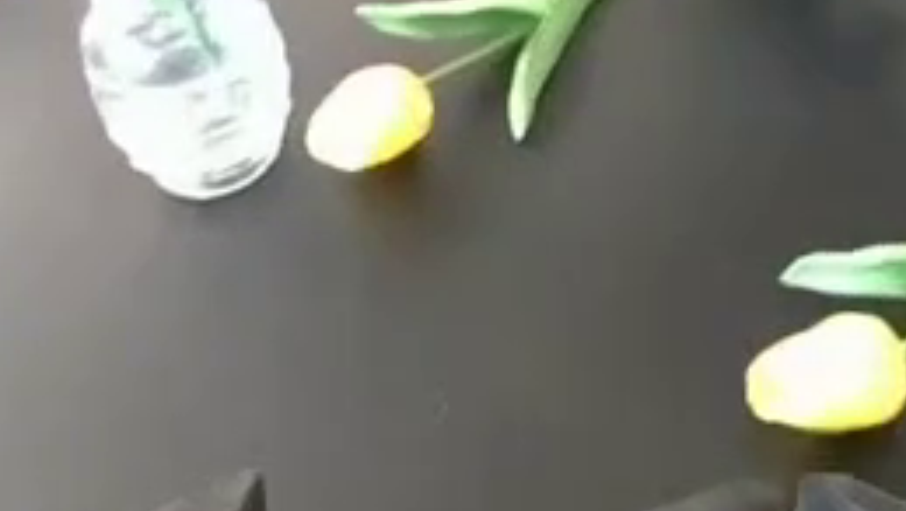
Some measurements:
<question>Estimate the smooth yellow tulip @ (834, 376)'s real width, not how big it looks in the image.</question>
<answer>About 3.1cm</answer>
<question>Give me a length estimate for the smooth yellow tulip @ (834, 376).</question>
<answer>About 4.5cm</answer>
